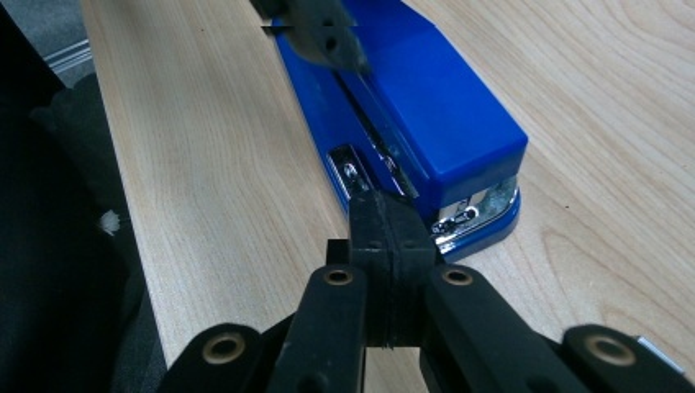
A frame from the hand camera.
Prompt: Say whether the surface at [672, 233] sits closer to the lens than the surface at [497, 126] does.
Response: Nope

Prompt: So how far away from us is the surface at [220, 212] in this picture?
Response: ~13.9cm

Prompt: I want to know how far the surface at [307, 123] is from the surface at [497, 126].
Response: ~8.0cm

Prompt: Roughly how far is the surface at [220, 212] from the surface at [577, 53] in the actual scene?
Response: ~16.2cm

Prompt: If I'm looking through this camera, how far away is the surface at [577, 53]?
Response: ~14.9cm

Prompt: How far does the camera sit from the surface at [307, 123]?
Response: ~13.9cm

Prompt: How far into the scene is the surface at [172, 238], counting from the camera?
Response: ~13.6cm

